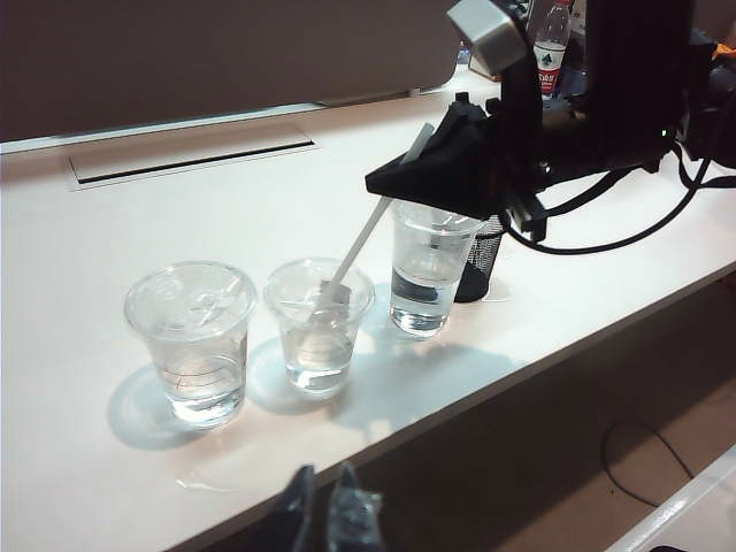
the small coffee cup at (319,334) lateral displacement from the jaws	Left by 2 inches
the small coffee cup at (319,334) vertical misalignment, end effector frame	Down by 7 inches
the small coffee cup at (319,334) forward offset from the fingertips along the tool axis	12 inches
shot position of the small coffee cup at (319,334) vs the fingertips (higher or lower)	Higher
